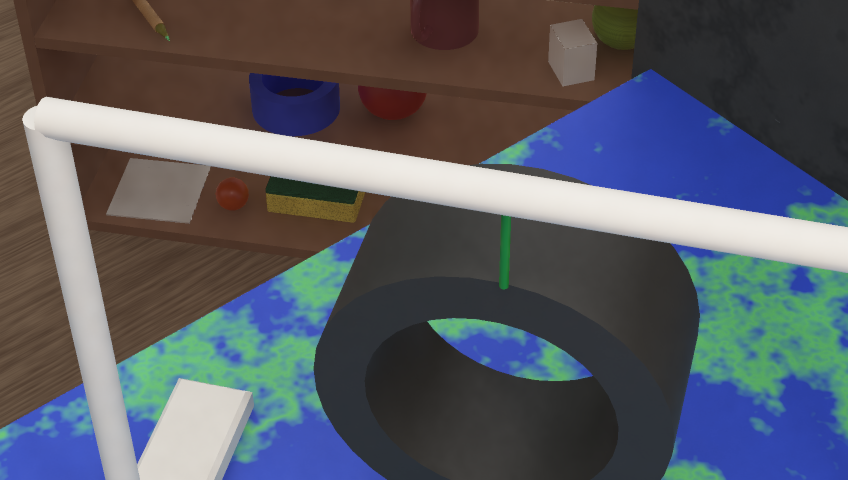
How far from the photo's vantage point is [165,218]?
6.715 ft

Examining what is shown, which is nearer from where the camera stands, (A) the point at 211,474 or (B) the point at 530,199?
(B) the point at 530,199

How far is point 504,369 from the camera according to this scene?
654mm

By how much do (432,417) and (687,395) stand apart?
0.527 feet

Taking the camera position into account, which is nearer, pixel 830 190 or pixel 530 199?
pixel 530 199

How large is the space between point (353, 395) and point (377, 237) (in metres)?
0.048

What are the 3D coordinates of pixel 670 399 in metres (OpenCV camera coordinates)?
(0.069, 0.045, 0.460)

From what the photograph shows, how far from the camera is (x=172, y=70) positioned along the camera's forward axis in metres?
2.037

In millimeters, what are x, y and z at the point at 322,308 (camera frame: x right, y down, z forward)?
(-42, 28, 679)

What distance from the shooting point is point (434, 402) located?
0.521m

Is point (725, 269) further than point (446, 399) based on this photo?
Yes

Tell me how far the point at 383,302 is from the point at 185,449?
0.590 feet

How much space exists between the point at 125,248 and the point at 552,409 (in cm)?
156.2

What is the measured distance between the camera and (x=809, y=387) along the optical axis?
2.118 feet

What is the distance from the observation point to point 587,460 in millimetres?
498

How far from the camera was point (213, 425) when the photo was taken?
619mm

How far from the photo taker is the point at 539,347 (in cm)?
66.2

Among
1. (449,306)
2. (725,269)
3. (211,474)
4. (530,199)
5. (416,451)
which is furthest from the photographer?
(725,269)

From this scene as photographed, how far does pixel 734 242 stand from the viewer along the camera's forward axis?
0.404 m

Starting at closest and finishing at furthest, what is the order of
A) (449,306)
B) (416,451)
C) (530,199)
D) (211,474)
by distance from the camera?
(530,199), (449,306), (416,451), (211,474)

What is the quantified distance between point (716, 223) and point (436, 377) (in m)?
0.148

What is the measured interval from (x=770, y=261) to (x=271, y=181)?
1388 millimetres

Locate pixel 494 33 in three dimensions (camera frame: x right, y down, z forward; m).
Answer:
(0.079, -0.232, 1.853)
